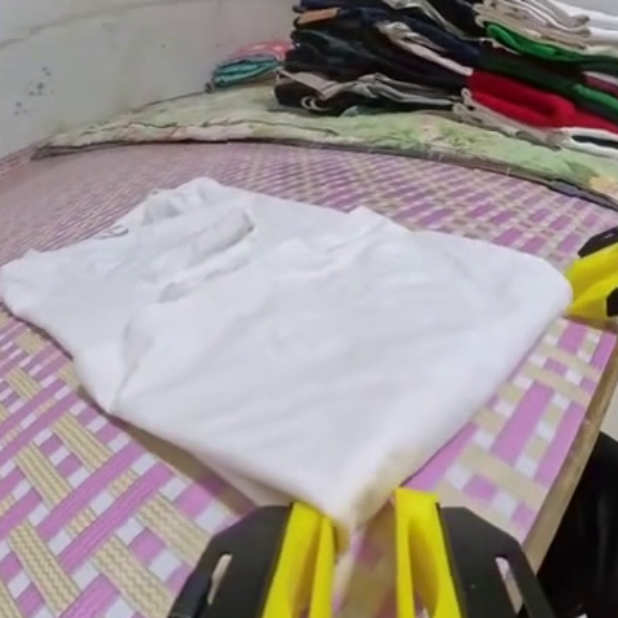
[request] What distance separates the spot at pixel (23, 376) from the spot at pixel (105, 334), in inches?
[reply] ~3.0 inches
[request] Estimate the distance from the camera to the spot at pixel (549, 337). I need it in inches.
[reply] ~11.0 inches
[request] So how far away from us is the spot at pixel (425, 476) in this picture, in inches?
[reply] ~7.4 inches
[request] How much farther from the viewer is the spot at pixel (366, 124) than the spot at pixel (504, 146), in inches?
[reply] ~7.6 inches
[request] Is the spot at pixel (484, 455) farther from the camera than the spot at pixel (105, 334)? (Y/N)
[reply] N
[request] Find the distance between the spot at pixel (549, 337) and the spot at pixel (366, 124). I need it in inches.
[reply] ~29.1 inches
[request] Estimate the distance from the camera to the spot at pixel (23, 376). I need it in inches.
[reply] ~11.8 inches
